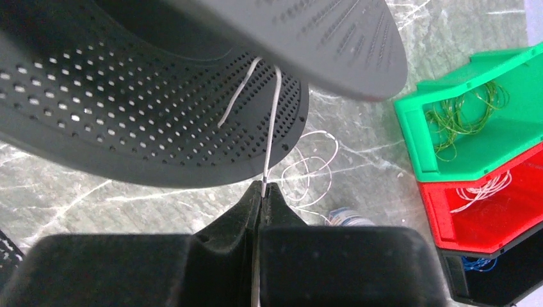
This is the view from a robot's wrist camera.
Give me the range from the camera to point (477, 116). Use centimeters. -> 40.7 cm
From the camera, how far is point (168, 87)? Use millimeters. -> 111 mm
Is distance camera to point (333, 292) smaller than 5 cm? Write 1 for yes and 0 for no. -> 1
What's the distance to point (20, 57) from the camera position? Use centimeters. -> 8.0 cm
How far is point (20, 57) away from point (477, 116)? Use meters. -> 0.495 m
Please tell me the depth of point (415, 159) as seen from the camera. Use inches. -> 14.3 in
